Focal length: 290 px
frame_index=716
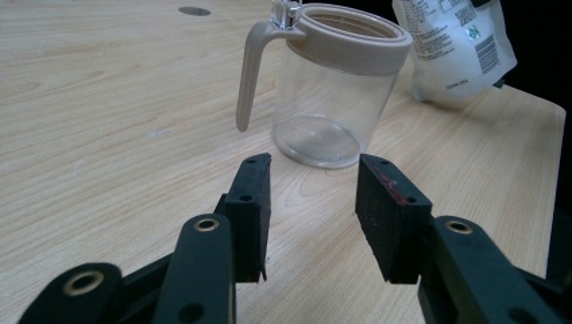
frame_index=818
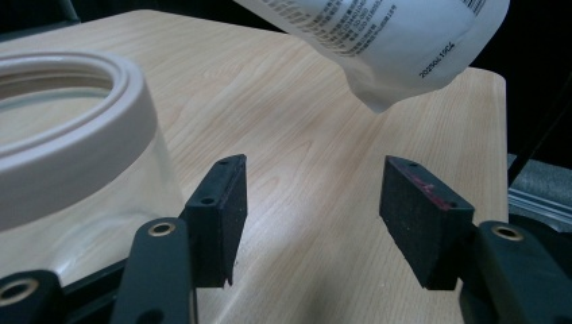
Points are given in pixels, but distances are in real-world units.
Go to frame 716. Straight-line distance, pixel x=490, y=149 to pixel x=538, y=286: 270 mm.
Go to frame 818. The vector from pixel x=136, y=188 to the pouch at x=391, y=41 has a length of 168 mm.
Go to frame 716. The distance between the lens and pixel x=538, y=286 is 59 mm.
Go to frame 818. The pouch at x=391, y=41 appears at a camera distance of 134 mm.
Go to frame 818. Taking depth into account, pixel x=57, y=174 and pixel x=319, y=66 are 309 mm apart.
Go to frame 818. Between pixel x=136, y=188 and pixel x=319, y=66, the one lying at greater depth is pixel x=319, y=66.
